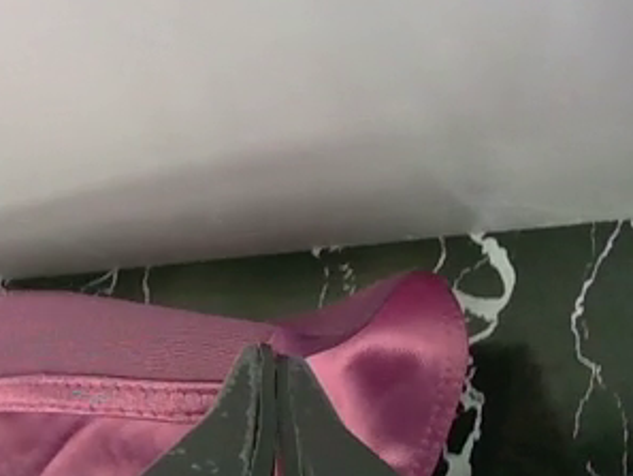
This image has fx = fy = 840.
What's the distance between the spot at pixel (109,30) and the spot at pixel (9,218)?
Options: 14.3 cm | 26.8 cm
14.3 cm
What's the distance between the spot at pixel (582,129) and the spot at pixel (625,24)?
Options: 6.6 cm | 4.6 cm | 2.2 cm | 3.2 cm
4.6 cm
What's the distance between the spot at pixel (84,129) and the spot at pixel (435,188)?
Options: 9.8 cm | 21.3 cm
9.8 cm
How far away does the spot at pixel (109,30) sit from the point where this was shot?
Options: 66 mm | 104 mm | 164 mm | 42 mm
164 mm
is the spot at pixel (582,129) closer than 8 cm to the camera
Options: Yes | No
No
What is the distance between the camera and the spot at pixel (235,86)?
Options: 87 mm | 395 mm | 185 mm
185 mm
